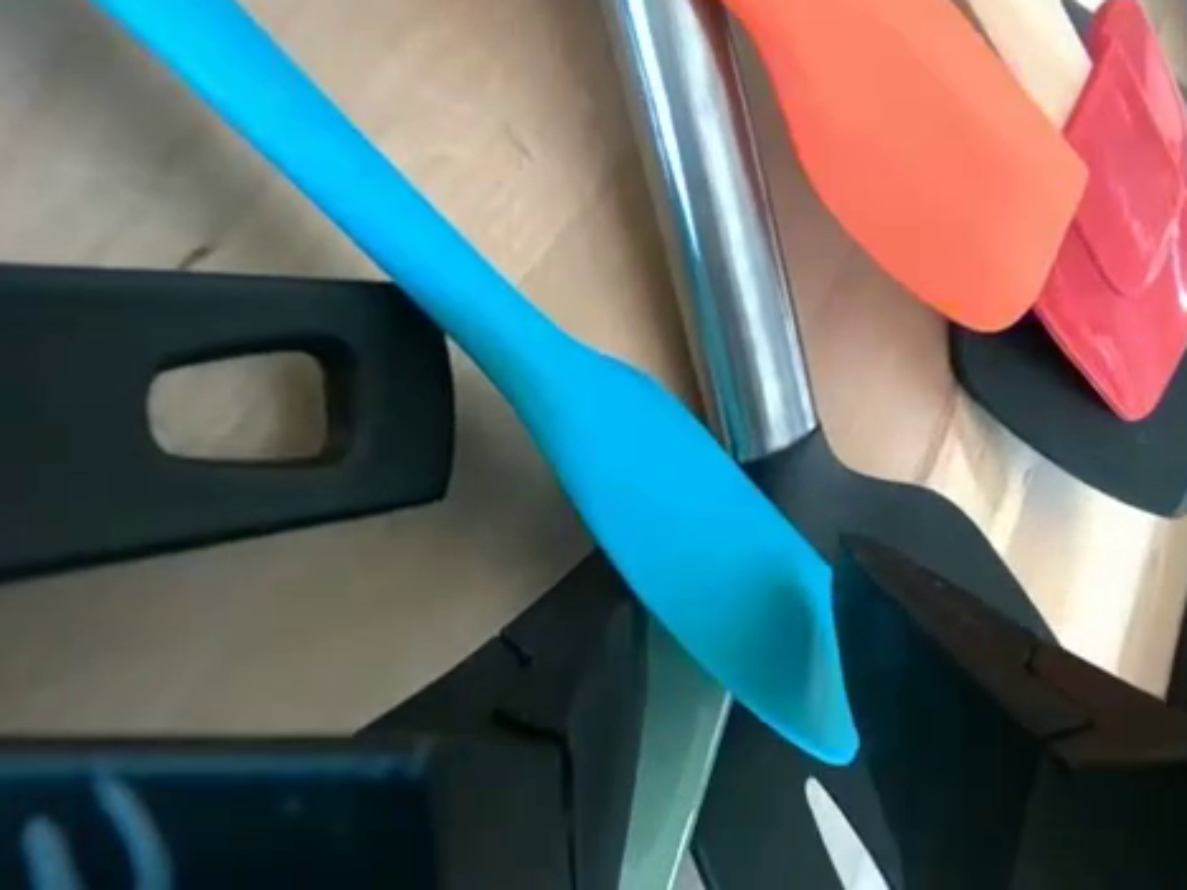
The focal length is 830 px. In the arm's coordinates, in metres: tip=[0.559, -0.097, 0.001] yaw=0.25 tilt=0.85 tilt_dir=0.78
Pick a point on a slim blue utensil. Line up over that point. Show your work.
Slim blue utensil: pixel (724, 574)
Going straight down, the gripper lands at: (664, 559)
Gap right in the picture ≈ -0.015 m, after correcting for the viewing angle (in raw pixels, the point is right of the landing spot)
Gap up in the picture ≈ 0.002 m
Picture right, in the arm's axes = (cos(yaw), sin(yaw)) = (cos(0.25), sin(0.25)) = (0.969, 0.247)
Picture up, in the arm's axes = (-sin(yaw), cos(yaw)) = (-0.247, 0.969)
Move = gap right × picture right + gap up × picture up = -0.015 × (0.969, 0.247) + 0.002 × (-0.247, 0.969) = (-0.015, -0.002) m
Goal = tip + move = (0.559, -0.097) + (-0.015, -0.002) = (0.544, -0.099) m
Distance to move = √((-0.015)² + (-0.002)²) = 0.015 m
Lined up before moving (within 0.02 m)? 0.015 < 0.02, so yes
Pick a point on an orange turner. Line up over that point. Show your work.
Orange turner: pixel (939, 163)
Going straight down, the gripper lands at: (664, 559)
Gap right in the picture ≈ 0.022 m
Gap up in the picture ≈ 0.056 m
Picture right, in the arm's axes = (cos(yaw), sin(yaw)) = (cos(0.25), sin(0.25)) = (0.969, 0.247)
Picture up, in the arm's axes = (-sin(yaw), cos(yaw)) = (-0.247, 0.969)
Move = gap right × picture right + gap up × picture up = 0.022 × (0.969, 0.247) + 0.056 × (-0.247, 0.969) = (0.007, 0.060) m
Goal = tip + move = (0.559, -0.097) + (0.007, 0.060) = (0.566, -0.037) m
Distance to move = √(0.007² + 0.060²) = 0.060 m
Lined up before moving (within 0.02 m)? 0.060 ≥ 0.02, so no
